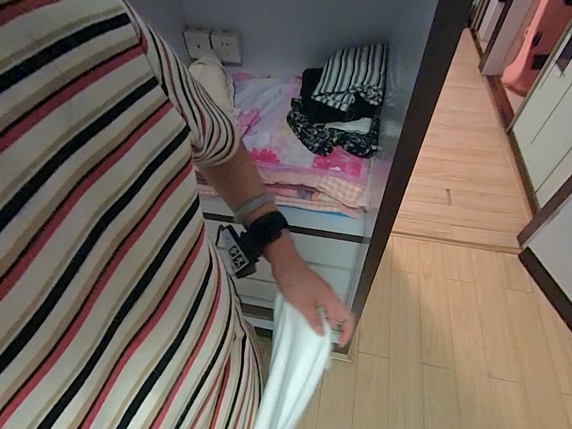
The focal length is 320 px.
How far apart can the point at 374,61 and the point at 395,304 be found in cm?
102.7

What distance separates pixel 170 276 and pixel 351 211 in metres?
0.69

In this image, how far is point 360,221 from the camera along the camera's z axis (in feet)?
2.76

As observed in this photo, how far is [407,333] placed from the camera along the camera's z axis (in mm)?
1321

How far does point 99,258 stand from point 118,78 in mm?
99

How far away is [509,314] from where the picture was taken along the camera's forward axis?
131.0cm

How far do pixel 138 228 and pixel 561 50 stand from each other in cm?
222.9

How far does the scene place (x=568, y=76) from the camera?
5.099 ft

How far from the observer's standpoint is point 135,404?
0.19 meters

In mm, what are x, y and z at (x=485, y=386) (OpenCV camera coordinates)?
(733, 627, 1170)

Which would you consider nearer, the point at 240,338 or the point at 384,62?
the point at 240,338

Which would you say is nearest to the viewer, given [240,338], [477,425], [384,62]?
[240,338]

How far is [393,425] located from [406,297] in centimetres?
48.6

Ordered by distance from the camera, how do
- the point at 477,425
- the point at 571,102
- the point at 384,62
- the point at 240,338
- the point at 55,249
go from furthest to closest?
the point at 571,102
the point at 477,425
the point at 384,62
the point at 240,338
the point at 55,249

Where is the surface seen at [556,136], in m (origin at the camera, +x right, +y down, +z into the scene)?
(1.400, -0.404, 1.614)

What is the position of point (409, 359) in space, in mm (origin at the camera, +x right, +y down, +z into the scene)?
(488, 571, 1264)

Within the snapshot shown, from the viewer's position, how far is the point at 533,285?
1329 mm

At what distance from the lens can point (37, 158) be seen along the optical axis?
6.15 inches

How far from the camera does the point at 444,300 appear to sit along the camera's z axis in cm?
137.5

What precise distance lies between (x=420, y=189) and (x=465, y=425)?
106.3cm

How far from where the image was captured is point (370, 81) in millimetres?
794

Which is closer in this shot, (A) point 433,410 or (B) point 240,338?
(B) point 240,338

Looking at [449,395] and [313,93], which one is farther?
[449,395]
